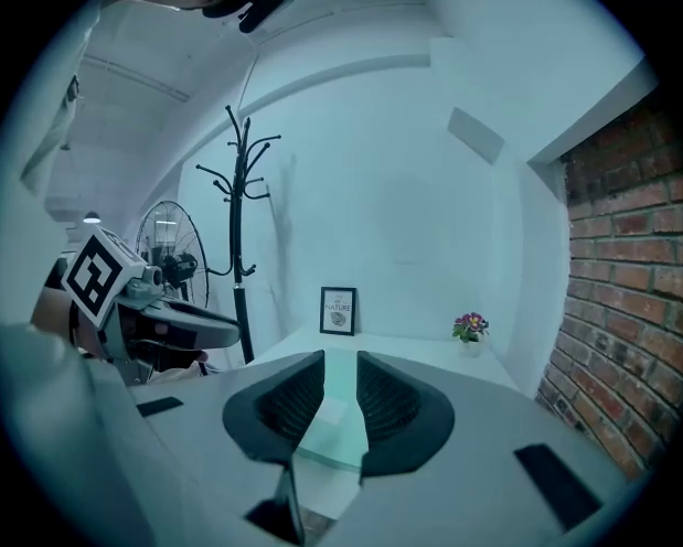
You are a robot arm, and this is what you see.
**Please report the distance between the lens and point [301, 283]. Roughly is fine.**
79 cm

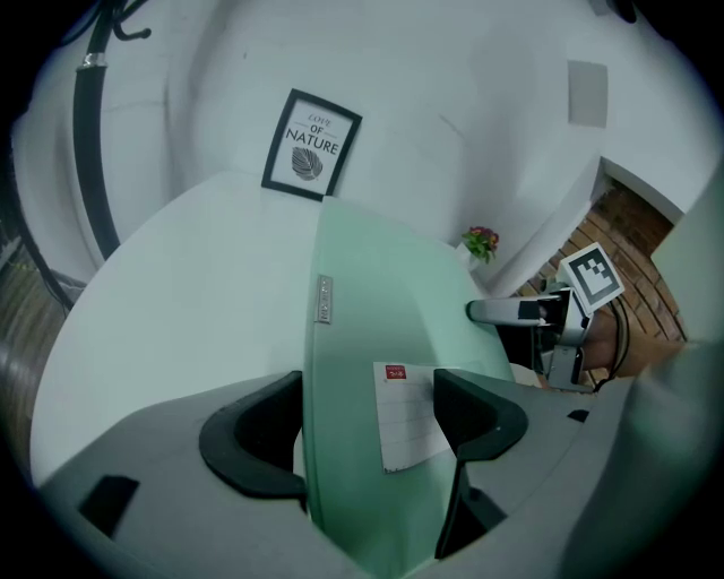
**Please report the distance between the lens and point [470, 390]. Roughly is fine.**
6 cm

